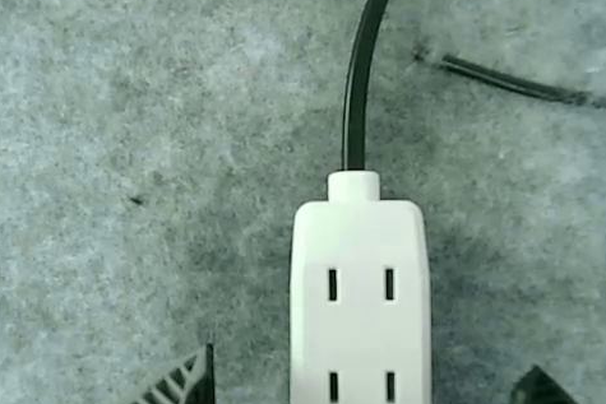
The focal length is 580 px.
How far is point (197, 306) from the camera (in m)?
0.143
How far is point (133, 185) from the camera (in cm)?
14.4
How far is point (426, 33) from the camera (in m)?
0.142
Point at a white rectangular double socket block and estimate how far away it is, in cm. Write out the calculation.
Position in the image: (359, 279)
Edges: (291, 300), (429, 300)
Size in the image = 429 - 291 = 138 px
Real size ≈ 2.7 cm
Depth = focal length * real size / size in the image = 580 * 2.7 / 138 = 11.3 cm
